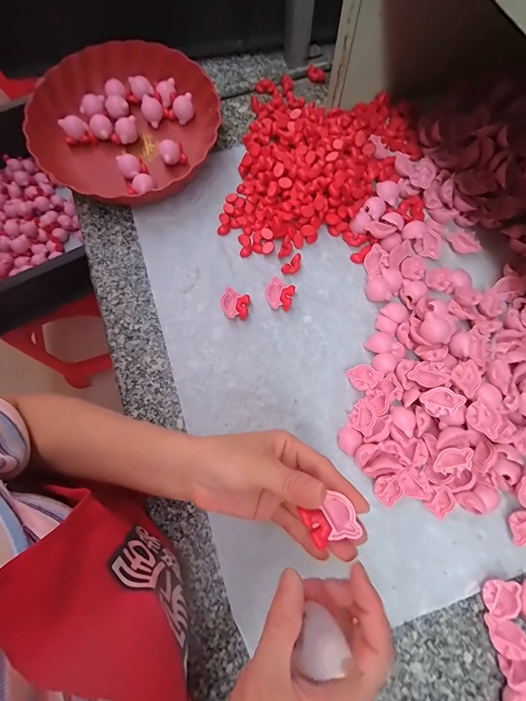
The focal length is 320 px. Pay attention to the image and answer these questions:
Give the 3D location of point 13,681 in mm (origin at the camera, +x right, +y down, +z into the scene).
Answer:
(-115, 152, 148)

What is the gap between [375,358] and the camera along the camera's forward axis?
0.371m

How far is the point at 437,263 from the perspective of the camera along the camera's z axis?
1.276 ft

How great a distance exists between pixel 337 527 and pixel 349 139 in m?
0.442

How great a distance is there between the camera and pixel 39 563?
16.9 cm

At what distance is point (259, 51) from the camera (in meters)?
0.505

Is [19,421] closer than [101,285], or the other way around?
[19,421]

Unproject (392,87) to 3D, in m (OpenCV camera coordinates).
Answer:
(0.178, -0.362, 0.444)

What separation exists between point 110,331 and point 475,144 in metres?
0.502

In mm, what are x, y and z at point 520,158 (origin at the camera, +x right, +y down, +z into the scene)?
(303, -226, 380)

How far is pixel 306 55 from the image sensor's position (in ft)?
1.619

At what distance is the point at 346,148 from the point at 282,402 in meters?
0.338

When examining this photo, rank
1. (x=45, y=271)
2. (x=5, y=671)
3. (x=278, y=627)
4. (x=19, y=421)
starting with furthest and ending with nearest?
(x=45, y=271) → (x=19, y=421) → (x=278, y=627) → (x=5, y=671)

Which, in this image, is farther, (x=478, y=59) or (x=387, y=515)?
(x=478, y=59)

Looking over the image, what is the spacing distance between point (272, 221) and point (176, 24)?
33.2cm

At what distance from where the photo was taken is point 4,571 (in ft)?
0.502

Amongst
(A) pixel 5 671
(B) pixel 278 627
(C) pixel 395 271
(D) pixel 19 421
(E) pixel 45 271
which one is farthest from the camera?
(E) pixel 45 271

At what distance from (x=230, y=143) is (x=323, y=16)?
239 millimetres

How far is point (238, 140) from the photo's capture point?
47.5 cm

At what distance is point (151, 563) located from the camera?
24.6 cm

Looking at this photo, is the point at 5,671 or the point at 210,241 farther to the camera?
the point at 210,241

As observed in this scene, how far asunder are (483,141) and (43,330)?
1030mm

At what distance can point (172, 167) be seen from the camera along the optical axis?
45.2 cm
